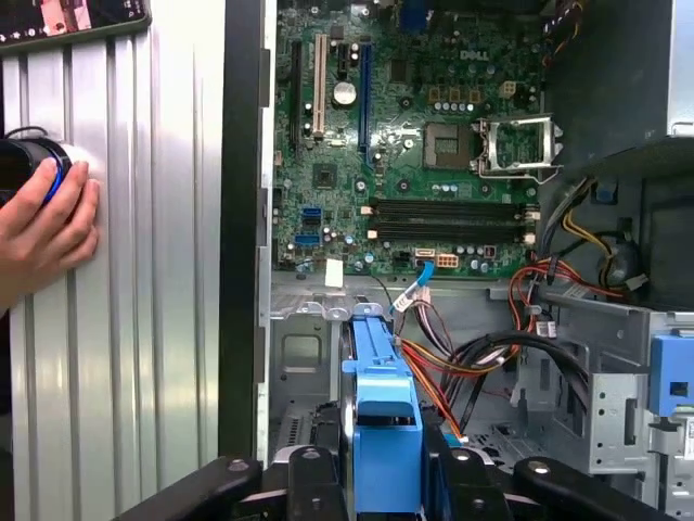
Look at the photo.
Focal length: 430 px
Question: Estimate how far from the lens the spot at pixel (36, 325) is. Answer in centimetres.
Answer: 39.9 centimetres

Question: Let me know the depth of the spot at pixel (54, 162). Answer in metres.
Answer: 0.360 metres

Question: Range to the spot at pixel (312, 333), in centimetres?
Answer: 40.7 centimetres

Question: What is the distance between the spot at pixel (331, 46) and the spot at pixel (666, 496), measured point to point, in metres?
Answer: 0.414 metres

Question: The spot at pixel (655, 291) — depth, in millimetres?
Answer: 393 millimetres

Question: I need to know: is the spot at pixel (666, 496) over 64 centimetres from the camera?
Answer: no

